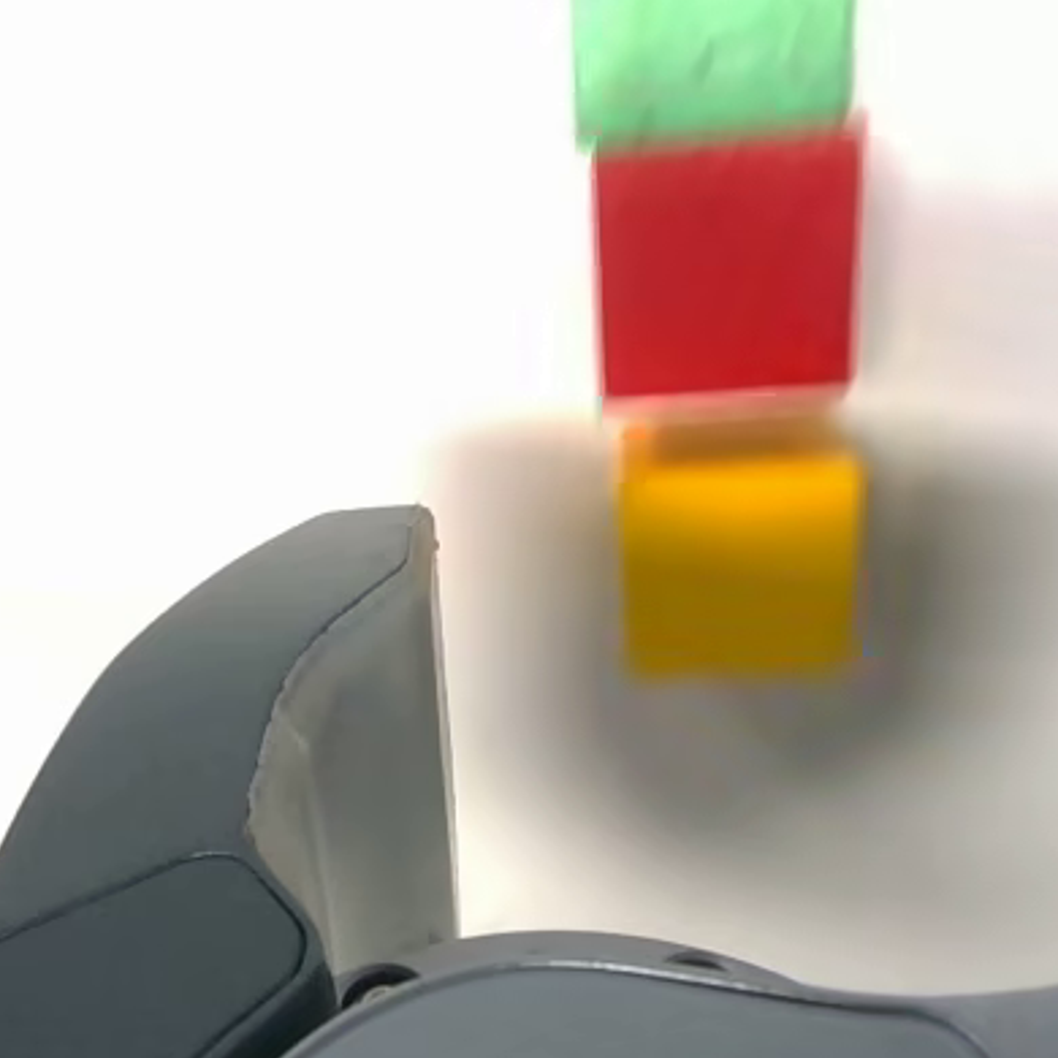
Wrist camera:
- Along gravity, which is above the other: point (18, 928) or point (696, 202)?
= point (18, 928)
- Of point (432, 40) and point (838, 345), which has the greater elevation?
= point (838, 345)
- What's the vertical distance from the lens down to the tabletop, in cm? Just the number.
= 21.6
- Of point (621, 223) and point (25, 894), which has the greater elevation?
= point (25, 894)
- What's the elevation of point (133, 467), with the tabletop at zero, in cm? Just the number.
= 0.0
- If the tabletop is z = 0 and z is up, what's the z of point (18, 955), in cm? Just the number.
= 16.8
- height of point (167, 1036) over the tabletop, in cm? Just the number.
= 17.3
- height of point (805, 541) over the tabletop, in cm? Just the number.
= 3.5
